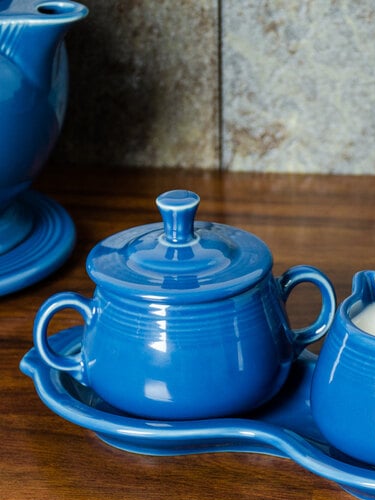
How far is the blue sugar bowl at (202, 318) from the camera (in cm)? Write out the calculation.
Opposite edges: (88, 254), (286, 381)
Physical span ≈ 9.8 cm
Span in pixels = sqrt((286 - 88)^2 + (381 - 254)^2) = 235 px
Focal length ≈ 2140 px
Depth = focal length * physical span / span in pixels = 2140 * 9.8 / 235 = 89.2 cm
